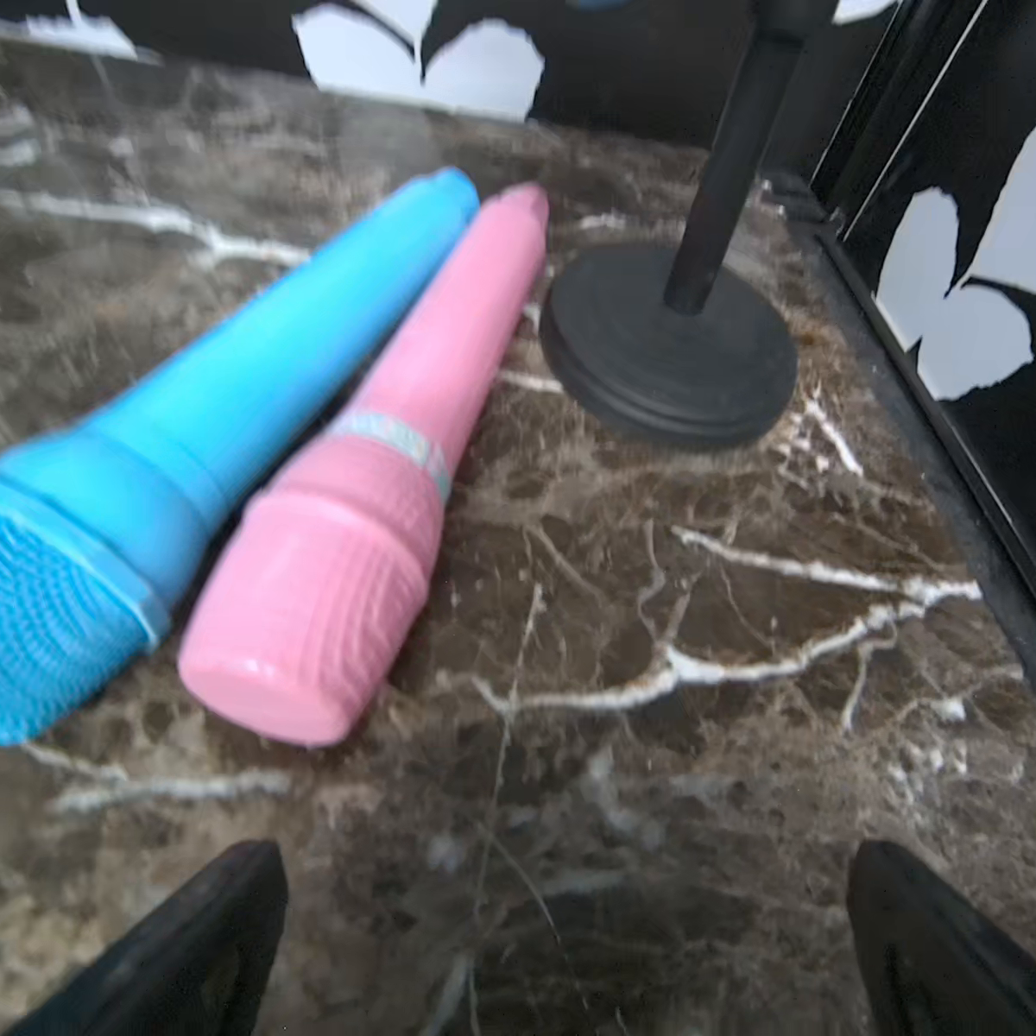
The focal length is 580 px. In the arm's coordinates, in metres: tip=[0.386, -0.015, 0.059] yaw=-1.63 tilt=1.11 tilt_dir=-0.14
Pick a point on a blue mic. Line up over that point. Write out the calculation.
Blue mic: at (139, 448)
Where the gripper would land: (525, 903)
Gap right in the image ~ -0.097 m
Gap up in the image ~ 0.075 m
Image right, in the arm's axes = (cos(yaw), sin(yaw)) = (cos(-1.63), sin(-1.63)) = (-0.059, -0.998)
Image up, in the arm's axes = (-sin(yaw), cos(yaw)) = (0.998, -0.059)
Move = gap right * image right + gap up * image up = -0.097 * (-0.059, -0.998) + 0.075 * (0.998, -0.059) = (0.081, 0.092) m
New position = tip + move = (0.386, -0.015) + (0.081, 0.092) = (0.467, 0.077) m
Length of the move = sqrt(0.081**2 + 0.092**2) = 0.123 m
Lined up before the move (within 0.02 m)? 0.123 >= 0.02, so no
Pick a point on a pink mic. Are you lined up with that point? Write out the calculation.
Pink mic: at (366, 502)
Where the gripper would land: (525, 903)
Gap right in the image ~ -0.045 m
Gap up in the image ~ 0.067 m
Image right, in the arm's axes = (cos(yaw), sin(yaw)) = (cos(-1.63), sin(-1.63)) = (-0.059, -0.998)
Image up, in the arm's axes = (-sin(yaw), cos(yaw)) = (0.998, -0.059)
Move = gap right * image right + gap up * image up = -0.045 * (-0.059, -0.998) + 0.067 * (0.998, -0.059) = (0.070, 0.041) m
New position = tip + move = (0.386, -0.015) + (0.070, 0.041) = (0.456, 0.026) m
Length of the move = sqrt(0.070**2 + 0.041**2) = 0.081 m
Lined up (within 0.02 m)? 0.081 >= 0.02, so no
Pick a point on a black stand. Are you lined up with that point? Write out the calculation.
Black stand: at (671, 367)
Where the gripper would land: (525, 903)
Gap right in the image ~ 0.046 m
Gap up in the image ~ 0.164 m
Image right, in the arm's axes = (cos(yaw), sin(yaw)) = (cos(-1.63), sin(-1.63)) = (-0.059, -0.998)
Image up, in the arm's axes = (-sin(yaw), cos(yaw)) = (0.998, -0.059)
Move = gap right * image right + gap up * image up = 0.046 * (-0.059, -0.998) + 0.164 * (0.998, -0.059) = (0.161, -0.056) m
New position = tip + move = (0.386, -0.015) + (0.161, -0.056) = (0.547, -0.071) m
Length of the move = sqrt(0.161**2 + (-0.056)**2) = 0.170 m
Lined up (within 0.02 m)? 0.170 >= 0.02, so no
